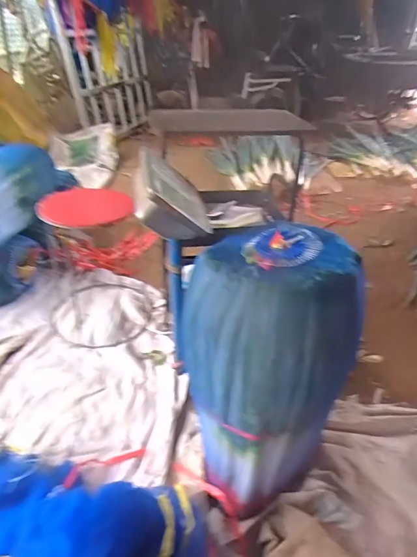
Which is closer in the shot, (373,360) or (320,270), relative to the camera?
(320,270)

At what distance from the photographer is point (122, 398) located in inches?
42.47

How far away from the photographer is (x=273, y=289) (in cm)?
51.5

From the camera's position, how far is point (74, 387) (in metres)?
1.07

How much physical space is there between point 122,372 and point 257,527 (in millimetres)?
562

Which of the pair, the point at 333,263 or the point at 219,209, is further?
the point at 219,209

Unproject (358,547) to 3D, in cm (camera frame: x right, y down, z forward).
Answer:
(31.0, 55.6, 76.8)

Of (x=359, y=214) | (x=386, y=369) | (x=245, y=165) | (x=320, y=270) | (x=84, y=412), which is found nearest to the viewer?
(x=320, y=270)

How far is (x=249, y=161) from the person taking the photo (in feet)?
9.15

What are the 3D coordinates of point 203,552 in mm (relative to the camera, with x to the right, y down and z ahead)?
(-10, 544, 739)

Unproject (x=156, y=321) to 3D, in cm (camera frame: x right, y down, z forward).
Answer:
(-18.7, 15.5, 132.7)

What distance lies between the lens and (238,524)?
0.77 metres

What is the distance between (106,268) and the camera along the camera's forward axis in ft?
5.17

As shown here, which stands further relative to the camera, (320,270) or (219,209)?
(219,209)

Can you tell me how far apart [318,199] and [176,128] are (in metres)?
1.35

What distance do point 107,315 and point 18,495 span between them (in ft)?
1.99

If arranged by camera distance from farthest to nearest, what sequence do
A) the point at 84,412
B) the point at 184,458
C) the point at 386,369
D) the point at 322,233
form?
1. the point at 386,369
2. the point at 84,412
3. the point at 184,458
4. the point at 322,233

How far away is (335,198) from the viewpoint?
2265 millimetres

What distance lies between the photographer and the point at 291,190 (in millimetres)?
2288

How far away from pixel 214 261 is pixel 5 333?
962mm

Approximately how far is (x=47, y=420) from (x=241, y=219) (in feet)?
2.47

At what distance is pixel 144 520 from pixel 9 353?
74.5 cm

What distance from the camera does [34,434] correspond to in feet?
3.12
